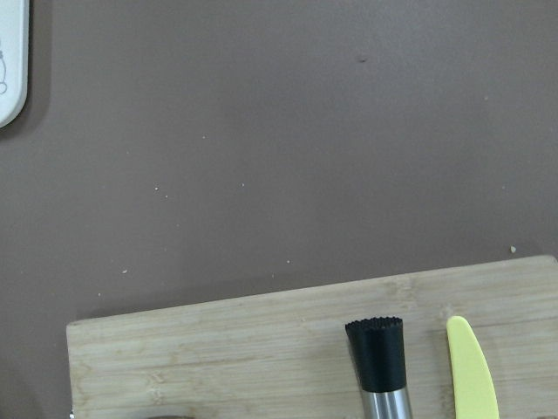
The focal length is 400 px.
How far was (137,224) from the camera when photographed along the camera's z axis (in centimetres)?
31.9

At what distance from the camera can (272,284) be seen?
0.283 m

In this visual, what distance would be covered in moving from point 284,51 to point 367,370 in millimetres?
225

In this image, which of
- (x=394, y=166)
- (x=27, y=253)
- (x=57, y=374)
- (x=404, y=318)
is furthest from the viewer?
(x=27, y=253)

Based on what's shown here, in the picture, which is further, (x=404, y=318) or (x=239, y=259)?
(x=239, y=259)

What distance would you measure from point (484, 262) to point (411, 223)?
0.160ft

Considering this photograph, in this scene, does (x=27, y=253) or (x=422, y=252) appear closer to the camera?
(x=422, y=252)

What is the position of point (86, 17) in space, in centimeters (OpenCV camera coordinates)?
(-17.1, -16.8, 35.5)

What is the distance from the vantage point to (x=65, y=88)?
35.3 centimetres

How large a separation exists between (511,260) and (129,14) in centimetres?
34.5

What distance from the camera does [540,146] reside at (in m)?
0.247

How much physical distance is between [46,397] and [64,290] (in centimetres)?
8.6

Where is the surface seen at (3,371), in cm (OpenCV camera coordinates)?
(-23.4, 13.8, 33.8)

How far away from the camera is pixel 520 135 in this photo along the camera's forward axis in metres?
0.251

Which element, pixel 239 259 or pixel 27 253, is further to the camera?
pixel 27 253

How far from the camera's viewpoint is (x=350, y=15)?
289 mm

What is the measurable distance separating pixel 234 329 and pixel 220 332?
0.010 metres

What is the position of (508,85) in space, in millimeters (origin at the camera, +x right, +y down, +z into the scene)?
(145, -78, 256)

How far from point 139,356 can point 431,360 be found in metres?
0.196

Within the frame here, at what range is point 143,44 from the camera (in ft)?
1.101

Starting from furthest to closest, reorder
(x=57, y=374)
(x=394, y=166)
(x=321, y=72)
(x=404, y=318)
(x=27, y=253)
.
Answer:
1. (x=27, y=253)
2. (x=57, y=374)
3. (x=321, y=72)
4. (x=394, y=166)
5. (x=404, y=318)

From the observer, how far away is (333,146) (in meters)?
0.282

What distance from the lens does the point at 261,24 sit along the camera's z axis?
1.010ft
